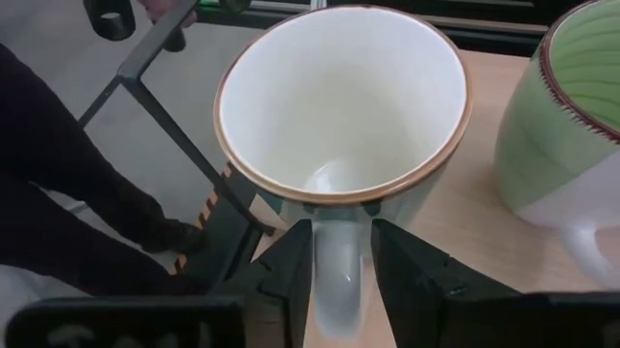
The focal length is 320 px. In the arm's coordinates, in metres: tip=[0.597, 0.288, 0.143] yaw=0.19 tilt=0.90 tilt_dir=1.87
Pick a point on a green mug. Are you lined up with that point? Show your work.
Green mug: pixel (571, 126)
Going straight down, the gripper lands at: (341, 228)
Offset right in the picture ≈ 0.088 m
Offset up in the picture ≈ 0.036 m
Picture right, in the arm's axes = (cos(yaw), sin(yaw)) = (cos(0.19), sin(0.19)) = (0.982, 0.189)
Picture up, in the arm's axes = (-sin(yaw), cos(yaw)) = (-0.189, 0.982)
Move = offset right × picture right + offset up × picture up = 0.088 × (0.982, 0.189) + 0.036 × (-0.189, 0.982) = (0.080, 0.052) m
New position = tip + move = (0.597, 0.288) + (0.080, 0.052) = (0.677, 0.340) m
Length of the move = √(0.080² + 0.052²) = 0.095 m
Lined up (within 0.02 m)? 0.095 ≥ 0.02, so no
